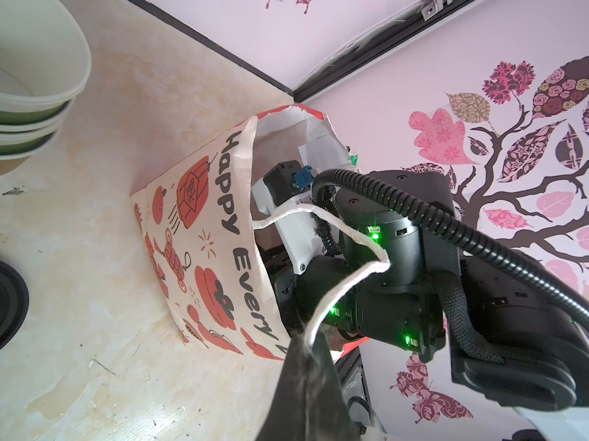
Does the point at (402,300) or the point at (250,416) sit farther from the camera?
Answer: the point at (250,416)
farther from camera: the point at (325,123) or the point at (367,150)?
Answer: the point at (367,150)
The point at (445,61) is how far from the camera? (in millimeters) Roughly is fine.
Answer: about 561 millimeters
